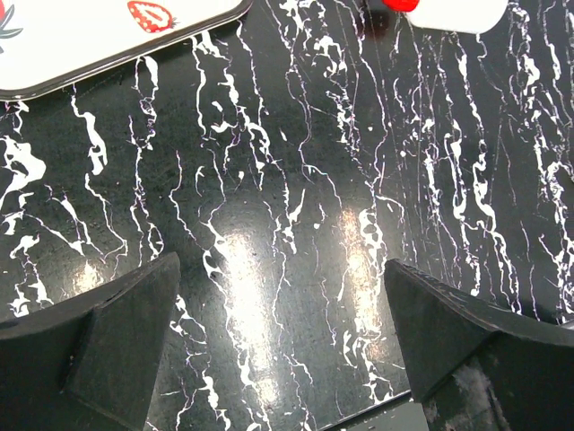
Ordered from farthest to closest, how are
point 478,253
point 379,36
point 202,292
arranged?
1. point 478,253
2. point 379,36
3. point 202,292

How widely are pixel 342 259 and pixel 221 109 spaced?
0.189 m

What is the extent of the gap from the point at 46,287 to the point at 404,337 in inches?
10.78

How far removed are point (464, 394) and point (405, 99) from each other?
0.377m

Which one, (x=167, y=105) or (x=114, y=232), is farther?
(x=167, y=105)

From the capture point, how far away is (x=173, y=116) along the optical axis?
0.313 meters

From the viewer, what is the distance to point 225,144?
32.7 cm

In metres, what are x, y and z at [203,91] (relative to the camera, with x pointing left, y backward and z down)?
(0.079, -0.323, -0.118)

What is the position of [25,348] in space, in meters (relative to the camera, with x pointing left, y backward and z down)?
(0.045, -0.060, 0.022)

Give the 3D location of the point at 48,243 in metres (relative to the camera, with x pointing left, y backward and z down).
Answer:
(0.189, -0.274, 0.020)

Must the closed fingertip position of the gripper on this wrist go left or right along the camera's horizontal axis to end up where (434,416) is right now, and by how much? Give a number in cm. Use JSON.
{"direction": "right", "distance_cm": 4.5}

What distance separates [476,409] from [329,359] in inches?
11.23

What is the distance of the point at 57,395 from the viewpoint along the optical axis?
6.9 cm

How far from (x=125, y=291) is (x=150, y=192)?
0.221 meters

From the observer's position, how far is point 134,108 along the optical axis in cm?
30.2

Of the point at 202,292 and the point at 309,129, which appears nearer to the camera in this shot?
the point at 202,292

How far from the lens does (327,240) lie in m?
0.356

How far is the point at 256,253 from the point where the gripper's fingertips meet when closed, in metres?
0.183

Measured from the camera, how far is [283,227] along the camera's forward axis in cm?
34.1

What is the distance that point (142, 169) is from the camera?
301 millimetres

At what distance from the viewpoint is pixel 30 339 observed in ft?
0.200

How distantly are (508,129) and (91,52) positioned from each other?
48.5 cm

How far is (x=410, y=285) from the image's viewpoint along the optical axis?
12.1 cm

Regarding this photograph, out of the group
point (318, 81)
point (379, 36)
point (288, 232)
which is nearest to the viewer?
point (288, 232)

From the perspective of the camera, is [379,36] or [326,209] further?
[379,36]

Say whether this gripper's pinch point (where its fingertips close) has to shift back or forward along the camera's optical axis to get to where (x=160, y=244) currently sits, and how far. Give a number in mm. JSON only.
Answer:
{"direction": "forward", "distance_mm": 153}

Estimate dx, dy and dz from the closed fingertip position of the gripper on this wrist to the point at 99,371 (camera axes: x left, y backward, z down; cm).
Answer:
(4.4, 6.5, 1.8)
